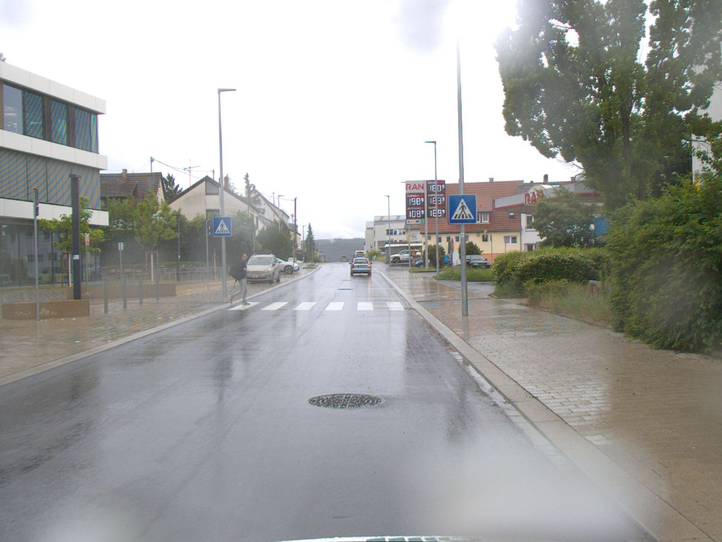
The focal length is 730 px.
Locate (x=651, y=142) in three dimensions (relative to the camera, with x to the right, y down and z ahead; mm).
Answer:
(8407, -3543, 20781)

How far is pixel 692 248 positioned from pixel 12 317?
1651 centimetres

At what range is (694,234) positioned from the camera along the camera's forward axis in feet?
33.5

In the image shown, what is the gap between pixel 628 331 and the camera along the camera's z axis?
1343 centimetres

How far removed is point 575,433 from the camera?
21.2 ft

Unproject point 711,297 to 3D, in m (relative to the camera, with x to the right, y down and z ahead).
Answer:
(5.00, 0.37, 10.23)

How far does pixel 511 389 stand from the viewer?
8.53 meters

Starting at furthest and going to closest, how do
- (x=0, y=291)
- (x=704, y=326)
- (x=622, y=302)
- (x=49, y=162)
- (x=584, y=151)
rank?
1. (x=49, y=162)
2. (x=0, y=291)
3. (x=584, y=151)
4. (x=622, y=302)
5. (x=704, y=326)

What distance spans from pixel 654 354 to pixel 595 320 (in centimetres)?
504

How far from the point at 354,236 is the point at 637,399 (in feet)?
41.7

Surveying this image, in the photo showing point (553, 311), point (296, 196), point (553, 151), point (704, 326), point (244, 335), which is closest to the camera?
point (704, 326)

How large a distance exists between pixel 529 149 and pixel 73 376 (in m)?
13.1

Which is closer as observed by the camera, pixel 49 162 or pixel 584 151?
pixel 584 151

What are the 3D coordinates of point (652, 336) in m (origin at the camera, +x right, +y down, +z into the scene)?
(4.82, 1.03, 11.90)

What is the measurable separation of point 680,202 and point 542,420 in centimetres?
579

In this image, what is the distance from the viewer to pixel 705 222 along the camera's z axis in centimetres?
1026

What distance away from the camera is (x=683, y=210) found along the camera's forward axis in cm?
1102

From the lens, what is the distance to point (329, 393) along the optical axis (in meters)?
8.43

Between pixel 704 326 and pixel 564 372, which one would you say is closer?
pixel 564 372

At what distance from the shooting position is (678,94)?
20.6 metres

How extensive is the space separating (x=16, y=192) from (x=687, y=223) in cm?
4740

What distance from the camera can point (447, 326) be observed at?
52.3ft

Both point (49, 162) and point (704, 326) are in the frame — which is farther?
point (49, 162)
